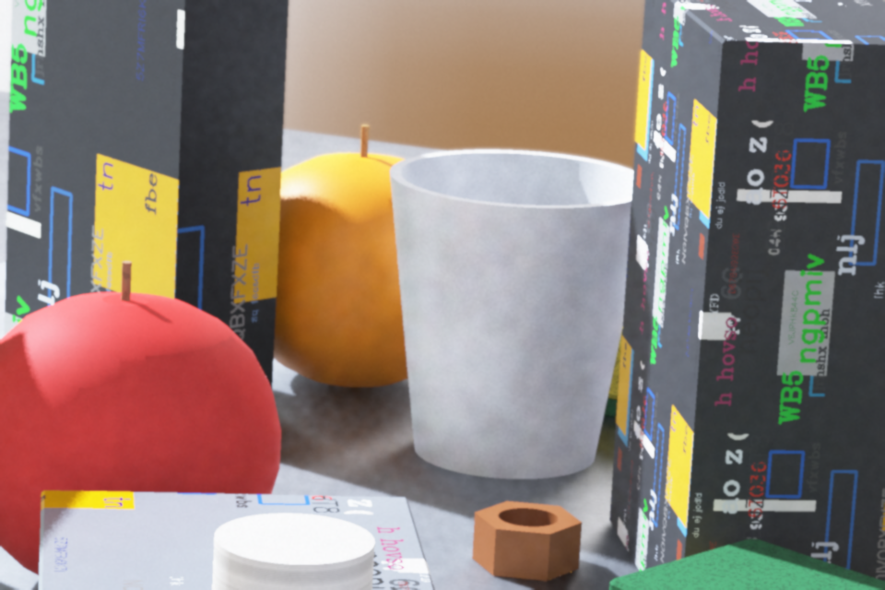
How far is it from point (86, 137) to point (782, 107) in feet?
0.926

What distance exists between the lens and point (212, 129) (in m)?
1.046

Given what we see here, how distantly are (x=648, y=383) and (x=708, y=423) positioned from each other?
0.058 metres

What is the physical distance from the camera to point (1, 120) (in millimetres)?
5941

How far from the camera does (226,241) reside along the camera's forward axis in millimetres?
1059

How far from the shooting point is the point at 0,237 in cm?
512.0

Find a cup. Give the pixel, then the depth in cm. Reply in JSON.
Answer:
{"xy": [510, 305], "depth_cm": 101.2}

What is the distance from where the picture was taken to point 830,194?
879 millimetres

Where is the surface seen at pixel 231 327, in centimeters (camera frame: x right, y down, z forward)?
(-6.5, 1.0, 106.9)

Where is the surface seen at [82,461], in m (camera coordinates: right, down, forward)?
(-0.090, 0.042, 0.873)

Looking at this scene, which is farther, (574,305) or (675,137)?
(574,305)

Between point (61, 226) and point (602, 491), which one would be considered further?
point (61, 226)

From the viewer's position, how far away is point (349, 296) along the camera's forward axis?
108.1 centimetres

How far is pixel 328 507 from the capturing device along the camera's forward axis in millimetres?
856

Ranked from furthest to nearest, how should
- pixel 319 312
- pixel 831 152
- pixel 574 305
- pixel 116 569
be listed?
pixel 319 312
pixel 574 305
pixel 831 152
pixel 116 569

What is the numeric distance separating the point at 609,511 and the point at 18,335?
19.9cm

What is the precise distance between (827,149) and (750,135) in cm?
2.0

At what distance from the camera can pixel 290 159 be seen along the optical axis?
575.4 centimetres
